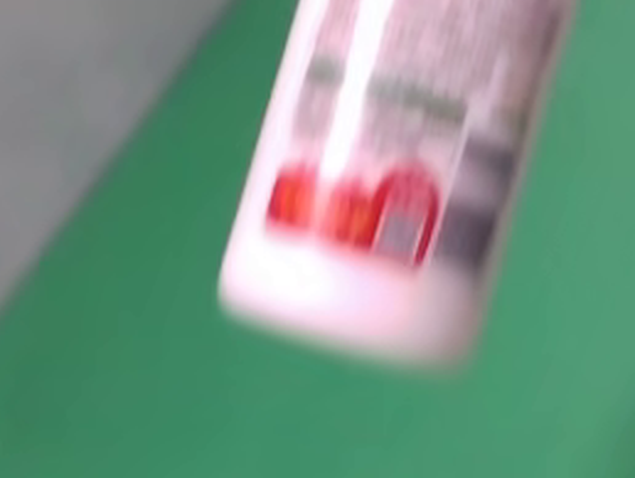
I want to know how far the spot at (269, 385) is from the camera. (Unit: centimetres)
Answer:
approx. 51.8 centimetres
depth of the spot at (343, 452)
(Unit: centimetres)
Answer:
approx. 48.2 centimetres
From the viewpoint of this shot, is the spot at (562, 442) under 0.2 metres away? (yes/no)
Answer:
no
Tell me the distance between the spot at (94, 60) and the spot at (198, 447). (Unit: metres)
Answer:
approx. 0.246 metres
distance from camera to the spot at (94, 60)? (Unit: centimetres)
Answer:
approx. 68.8 centimetres
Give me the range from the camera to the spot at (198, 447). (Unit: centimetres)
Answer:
approx. 50.3 centimetres
